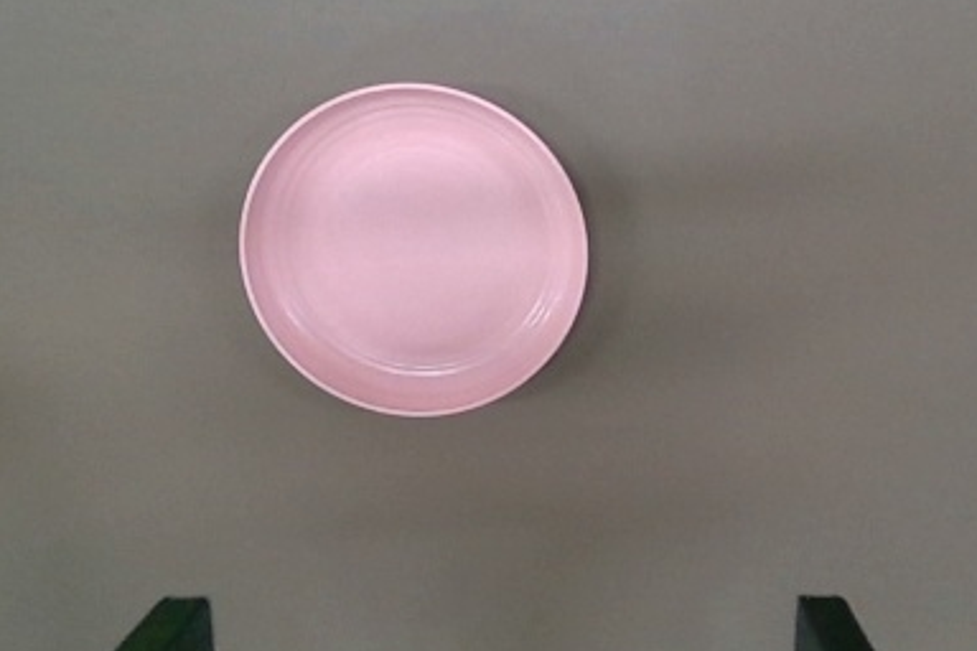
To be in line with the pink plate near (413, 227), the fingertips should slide 3.3 in to the left.
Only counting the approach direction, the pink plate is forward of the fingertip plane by 16.7 in.
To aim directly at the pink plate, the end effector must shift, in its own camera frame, up.
